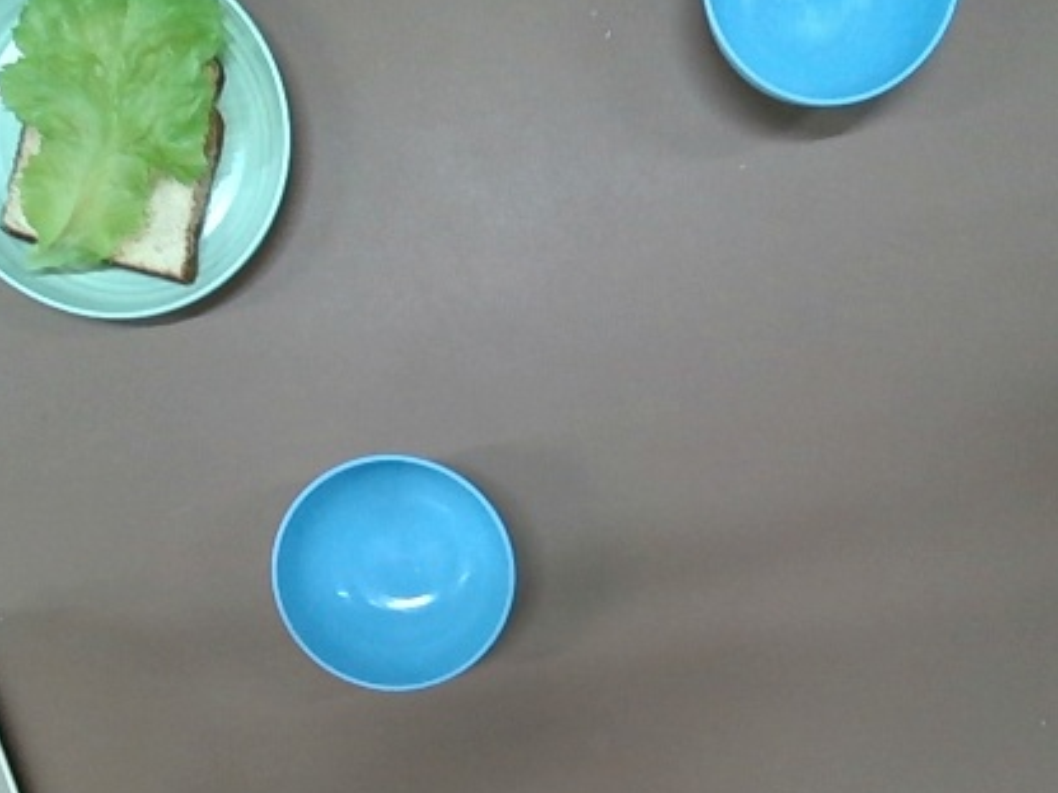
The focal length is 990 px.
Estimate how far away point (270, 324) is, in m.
0.58
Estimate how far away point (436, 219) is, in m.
0.57
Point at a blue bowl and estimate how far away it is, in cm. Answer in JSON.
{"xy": [392, 560], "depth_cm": 59.4}
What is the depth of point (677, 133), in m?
0.56
